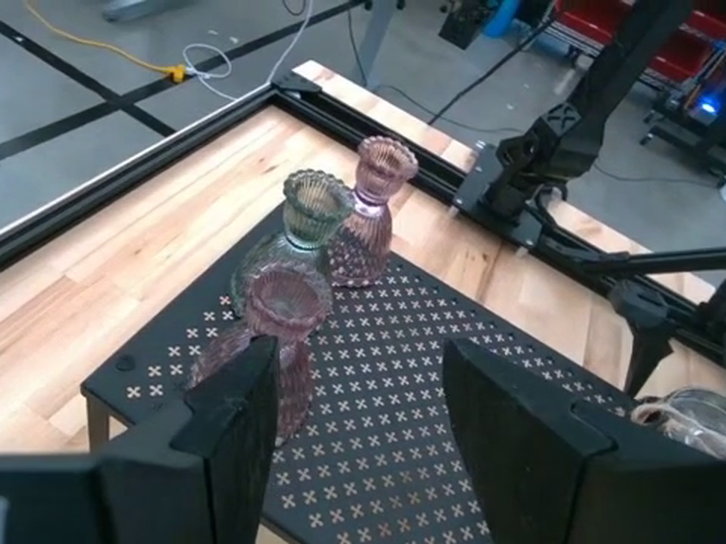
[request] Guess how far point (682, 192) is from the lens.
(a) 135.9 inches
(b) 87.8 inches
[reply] a
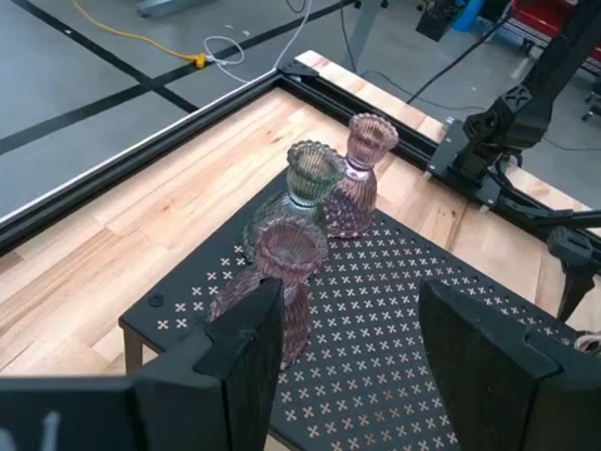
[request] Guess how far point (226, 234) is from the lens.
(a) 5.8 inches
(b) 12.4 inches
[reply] b
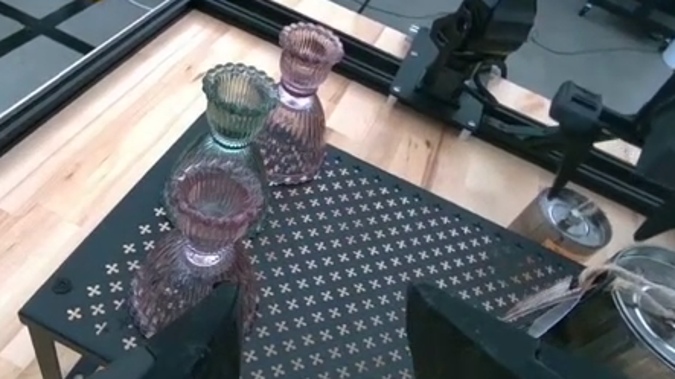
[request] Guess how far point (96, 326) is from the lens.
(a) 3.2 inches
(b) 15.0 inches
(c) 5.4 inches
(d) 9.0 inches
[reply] d
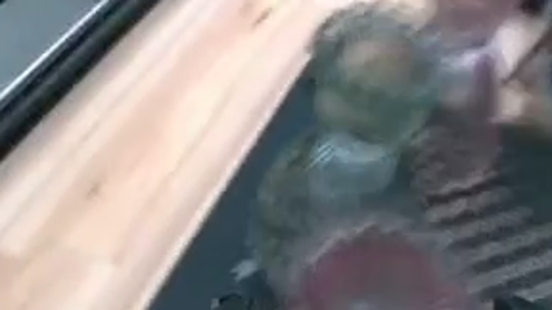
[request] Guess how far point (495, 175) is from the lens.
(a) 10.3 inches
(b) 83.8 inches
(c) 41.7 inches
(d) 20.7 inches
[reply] a
